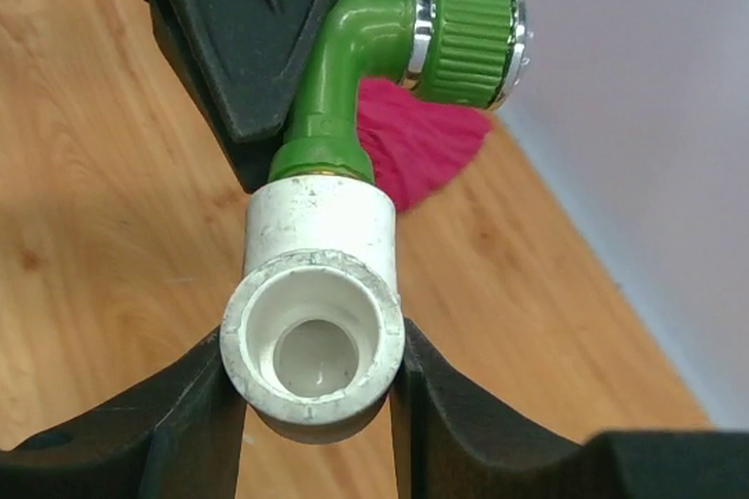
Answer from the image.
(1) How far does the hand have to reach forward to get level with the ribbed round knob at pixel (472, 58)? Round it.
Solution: 7 cm.
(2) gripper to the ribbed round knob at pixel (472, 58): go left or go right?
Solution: Right.
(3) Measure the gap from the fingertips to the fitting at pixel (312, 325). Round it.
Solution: 2 cm.
